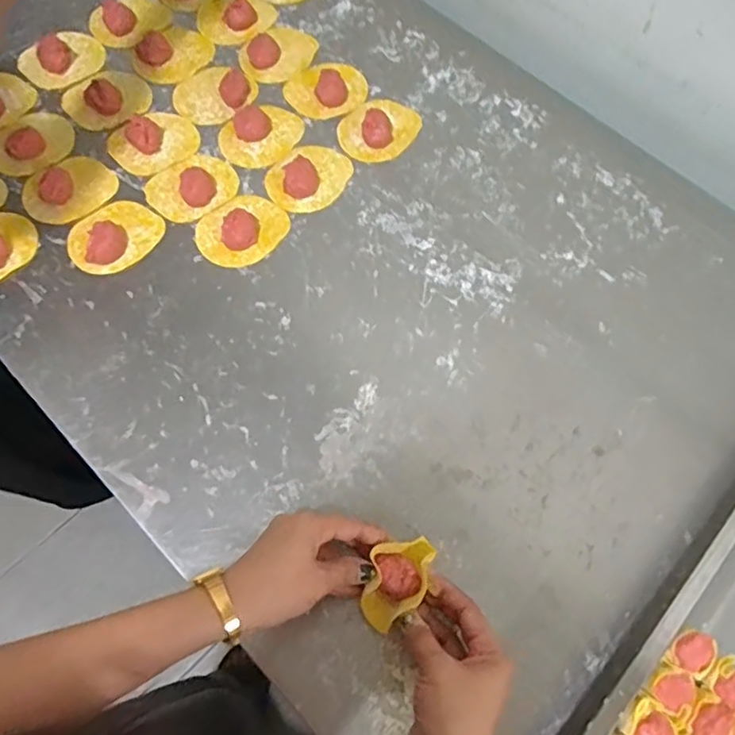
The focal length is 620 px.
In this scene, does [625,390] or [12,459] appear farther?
[12,459]

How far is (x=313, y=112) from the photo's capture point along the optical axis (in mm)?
658

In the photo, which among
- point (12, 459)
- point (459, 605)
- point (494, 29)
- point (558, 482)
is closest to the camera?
point (459, 605)

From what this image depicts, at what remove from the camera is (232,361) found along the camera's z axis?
0.55 meters

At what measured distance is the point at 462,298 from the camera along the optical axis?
580mm

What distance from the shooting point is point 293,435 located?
20.71 inches

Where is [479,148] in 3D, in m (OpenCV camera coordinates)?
(0.117, -0.228, 0.647)

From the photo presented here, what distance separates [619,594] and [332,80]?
22.37 inches

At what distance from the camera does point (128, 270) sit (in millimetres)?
589

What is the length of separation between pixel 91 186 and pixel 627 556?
0.59 metres

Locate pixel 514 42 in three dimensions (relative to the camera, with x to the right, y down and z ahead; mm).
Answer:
(167, -368, 703)

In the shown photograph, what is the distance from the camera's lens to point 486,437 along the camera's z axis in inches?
20.76

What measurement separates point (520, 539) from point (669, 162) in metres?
0.42

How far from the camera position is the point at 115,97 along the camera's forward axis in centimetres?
65.5

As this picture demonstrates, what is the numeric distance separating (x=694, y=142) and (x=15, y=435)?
0.97 m

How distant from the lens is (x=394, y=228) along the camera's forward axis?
60.8cm

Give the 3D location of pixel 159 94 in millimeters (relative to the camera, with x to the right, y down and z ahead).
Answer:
(-222, -292, 665)

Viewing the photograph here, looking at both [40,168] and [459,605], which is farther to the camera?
[40,168]

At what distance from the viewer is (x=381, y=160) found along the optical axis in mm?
640

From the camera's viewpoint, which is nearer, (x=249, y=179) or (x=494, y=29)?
(x=249, y=179)

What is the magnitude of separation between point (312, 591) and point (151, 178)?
0.44 meters

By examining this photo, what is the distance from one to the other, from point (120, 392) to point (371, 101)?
0.40 m

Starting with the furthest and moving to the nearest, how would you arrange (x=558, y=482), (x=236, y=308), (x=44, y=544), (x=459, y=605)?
(x=44, y=544), (x=236, y=308), (x=558, y=482), (x=459, y=605)
